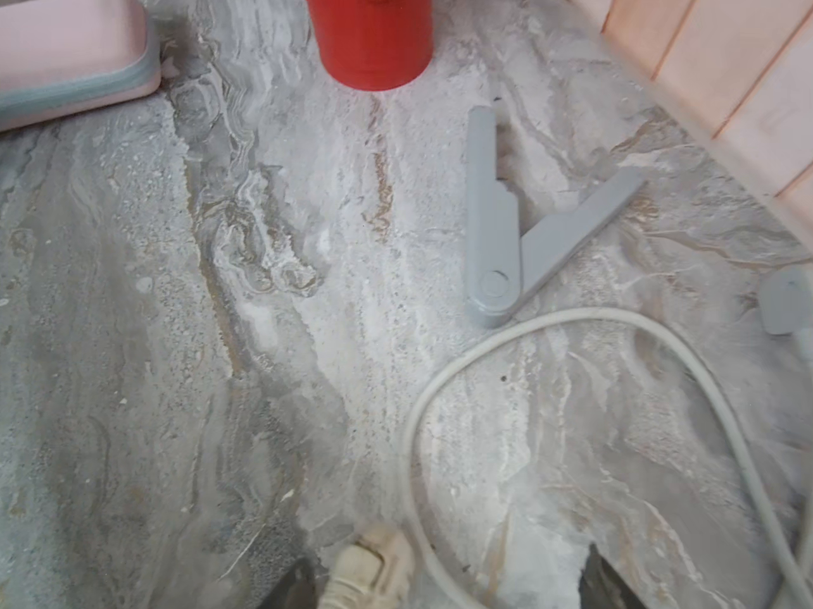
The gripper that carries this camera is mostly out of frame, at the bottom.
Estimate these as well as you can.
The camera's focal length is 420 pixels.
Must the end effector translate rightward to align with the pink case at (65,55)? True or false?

false

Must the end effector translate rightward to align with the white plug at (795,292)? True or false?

true

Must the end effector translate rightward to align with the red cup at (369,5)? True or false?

false

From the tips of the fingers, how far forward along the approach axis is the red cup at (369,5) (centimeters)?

27.4 centimeters

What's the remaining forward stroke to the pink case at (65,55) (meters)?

0.274 meters

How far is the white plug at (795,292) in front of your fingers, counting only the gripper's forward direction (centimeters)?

16.8 centimeters

